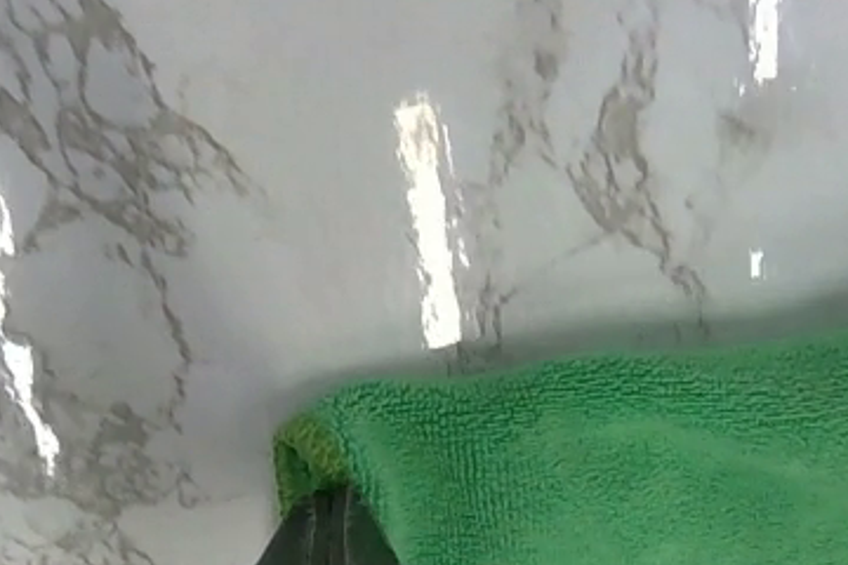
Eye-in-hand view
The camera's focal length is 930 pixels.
> Forward gap along the approach axis between gripper tips and the green towel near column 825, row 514?
Around 0.017 m to go.
> Please say if the green towel is on the left or right of the tool.
I'd say right.
